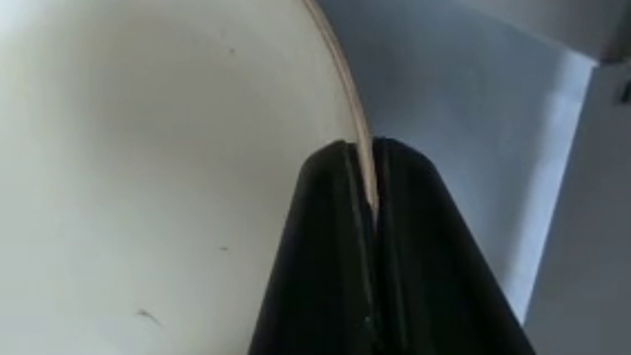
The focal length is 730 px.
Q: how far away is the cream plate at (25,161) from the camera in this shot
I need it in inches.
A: Roughly 9.7 inches.
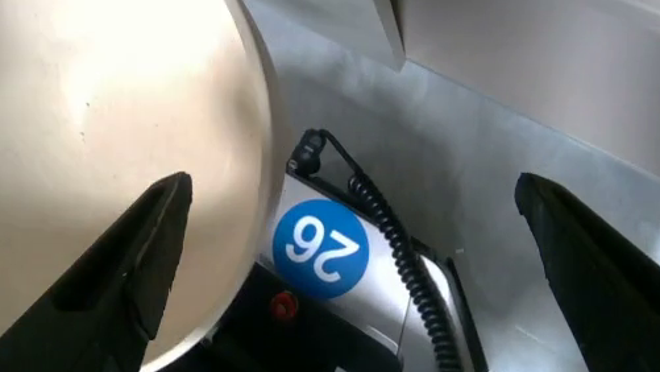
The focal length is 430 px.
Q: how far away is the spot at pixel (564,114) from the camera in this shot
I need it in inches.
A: Roughly 19.8 inches.
